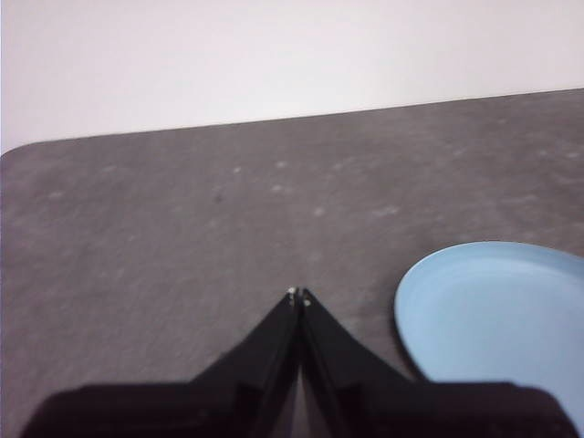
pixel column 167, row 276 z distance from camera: 16 inches
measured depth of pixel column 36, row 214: 20 inches
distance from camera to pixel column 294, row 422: 11 inches
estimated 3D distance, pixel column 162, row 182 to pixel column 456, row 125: 19 inches
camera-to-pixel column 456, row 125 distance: 28 inches
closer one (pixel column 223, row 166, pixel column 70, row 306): pixel column 70, row 306
